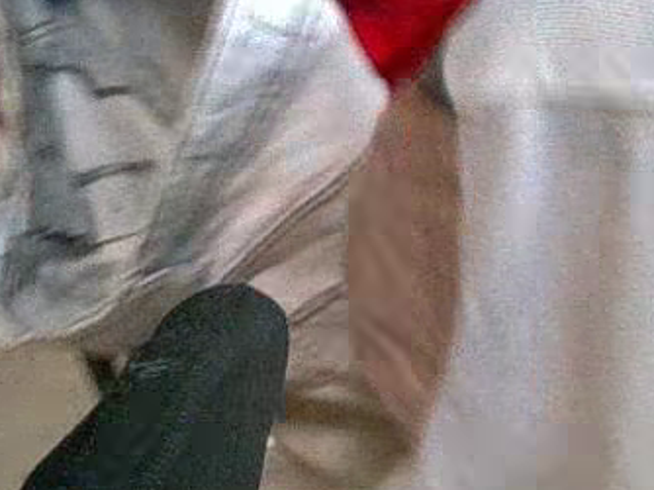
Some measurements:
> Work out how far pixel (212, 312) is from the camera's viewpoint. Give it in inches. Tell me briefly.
Roughly 3.6 inches.
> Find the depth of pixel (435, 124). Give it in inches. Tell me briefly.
Estimated at 10.5 inches.
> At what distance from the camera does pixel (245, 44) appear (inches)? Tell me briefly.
Looks like 11.3 inches.
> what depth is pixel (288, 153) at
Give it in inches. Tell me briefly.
Roughly 13.0 inches.
